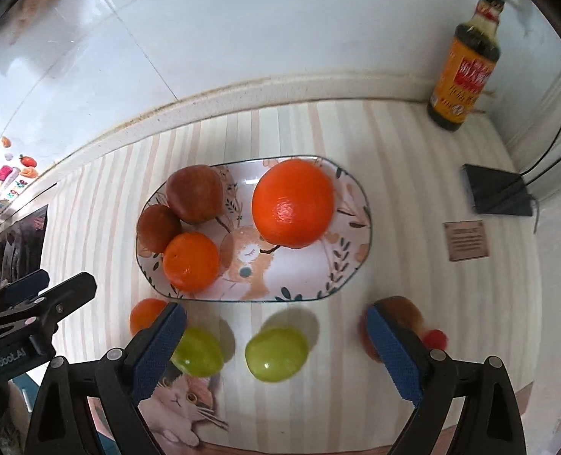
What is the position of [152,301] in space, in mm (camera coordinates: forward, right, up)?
(230, -146, -84)

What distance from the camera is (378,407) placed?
0.627 feet

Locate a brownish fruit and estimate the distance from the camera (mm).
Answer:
(402, 312), 177 mm

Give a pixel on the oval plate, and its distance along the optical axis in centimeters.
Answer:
(353, 255), 22.8 centimeters

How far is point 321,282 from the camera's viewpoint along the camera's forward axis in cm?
22.8

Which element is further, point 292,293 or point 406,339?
point 292,293

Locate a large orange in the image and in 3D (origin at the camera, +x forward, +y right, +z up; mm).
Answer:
(294, 204), at (190, 11, 19)

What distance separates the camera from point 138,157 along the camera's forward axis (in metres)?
0.344

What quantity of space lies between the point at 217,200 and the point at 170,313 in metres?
0.168

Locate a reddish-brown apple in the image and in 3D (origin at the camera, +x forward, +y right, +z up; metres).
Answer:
(195, 195), at (0.228, -0.087, 0.034)

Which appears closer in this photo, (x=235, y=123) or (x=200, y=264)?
(x=200, y=264)

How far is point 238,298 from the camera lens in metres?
0.226

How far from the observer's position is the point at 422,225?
246mm

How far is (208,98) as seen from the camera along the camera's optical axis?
0.300m

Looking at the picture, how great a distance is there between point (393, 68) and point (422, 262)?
0.277m

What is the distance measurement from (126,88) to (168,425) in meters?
0.497

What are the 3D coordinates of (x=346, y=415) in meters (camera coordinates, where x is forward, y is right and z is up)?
(0.194, 0.077, -0.212)

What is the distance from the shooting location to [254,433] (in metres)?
0.199

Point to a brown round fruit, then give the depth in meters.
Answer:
(158, 228), 0.228 meters

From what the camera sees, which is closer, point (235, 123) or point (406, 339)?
point (406, 339)

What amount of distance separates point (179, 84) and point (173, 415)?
0.470 m

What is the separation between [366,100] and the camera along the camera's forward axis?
30.9 centimetres
